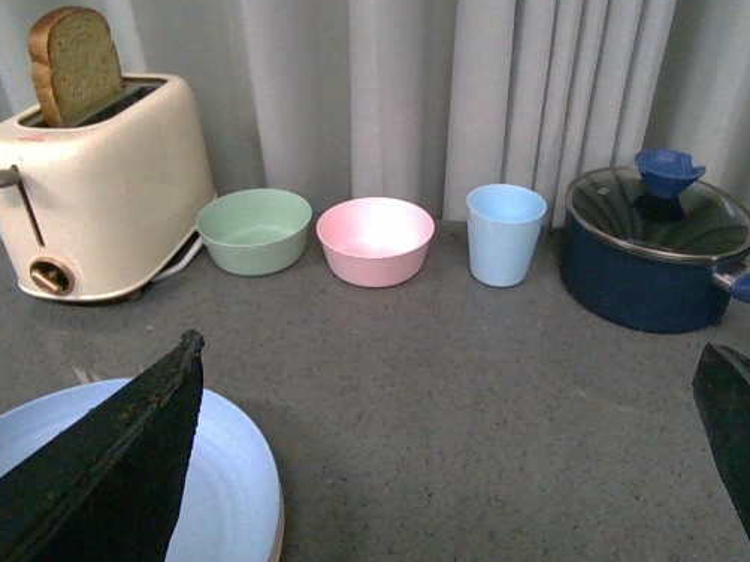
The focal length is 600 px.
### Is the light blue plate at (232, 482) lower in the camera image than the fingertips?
Yes.

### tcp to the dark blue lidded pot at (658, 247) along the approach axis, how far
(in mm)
Roughly 344 millimeters ahead of the tips.

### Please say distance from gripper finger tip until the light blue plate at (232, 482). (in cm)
32.1 centimeters, roughly.

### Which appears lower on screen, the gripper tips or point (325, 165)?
In the image, the gripper tips appear lower than point (325, 165).

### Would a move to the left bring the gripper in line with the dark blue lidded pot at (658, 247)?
no

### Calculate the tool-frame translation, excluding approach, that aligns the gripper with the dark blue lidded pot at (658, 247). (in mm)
Move 210 millimeters right and 192 millimeters down.

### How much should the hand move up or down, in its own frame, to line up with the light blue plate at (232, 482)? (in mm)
It's 253 millimeters down in the gripper's frame.

